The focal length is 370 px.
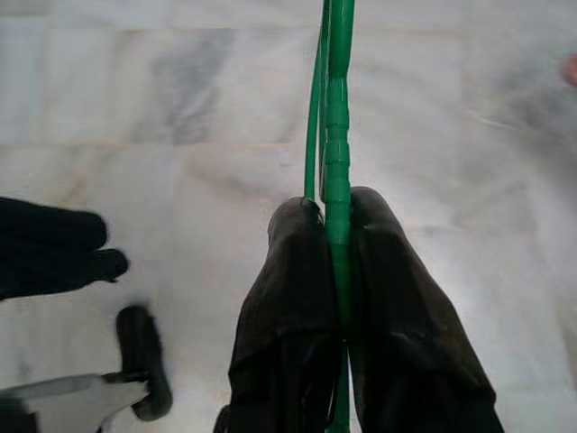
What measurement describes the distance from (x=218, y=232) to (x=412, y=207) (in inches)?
13.64

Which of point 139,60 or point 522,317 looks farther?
point 139,60

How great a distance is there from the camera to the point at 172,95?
2.386ft

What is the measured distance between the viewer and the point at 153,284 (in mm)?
646

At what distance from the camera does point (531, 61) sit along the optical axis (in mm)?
771

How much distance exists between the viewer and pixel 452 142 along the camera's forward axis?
675mm

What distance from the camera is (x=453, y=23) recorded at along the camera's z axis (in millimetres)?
789

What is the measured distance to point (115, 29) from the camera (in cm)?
79.3

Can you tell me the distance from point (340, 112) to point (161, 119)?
701 mm

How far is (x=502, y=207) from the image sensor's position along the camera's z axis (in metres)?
0.64

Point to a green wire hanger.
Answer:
(334, 126)

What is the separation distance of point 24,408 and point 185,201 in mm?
393

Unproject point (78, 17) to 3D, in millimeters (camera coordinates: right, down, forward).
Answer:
(-457, -425, 809)

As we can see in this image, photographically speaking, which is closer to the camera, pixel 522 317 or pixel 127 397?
pixel 127 397

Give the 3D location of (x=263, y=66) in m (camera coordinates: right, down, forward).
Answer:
(-0.046, -0.283, 0.718)

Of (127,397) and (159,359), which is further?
(159,359)

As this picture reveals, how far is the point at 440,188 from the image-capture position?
2.138 ft

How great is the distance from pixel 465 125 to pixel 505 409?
1.613ft
